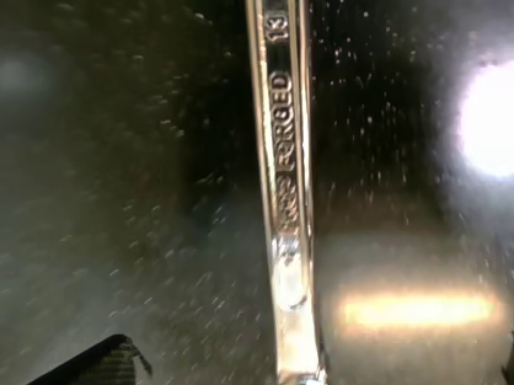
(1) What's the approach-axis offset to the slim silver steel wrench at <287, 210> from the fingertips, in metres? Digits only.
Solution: 0.023
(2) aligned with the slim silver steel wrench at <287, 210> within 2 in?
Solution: Yes.
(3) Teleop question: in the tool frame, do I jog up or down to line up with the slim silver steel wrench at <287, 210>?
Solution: up
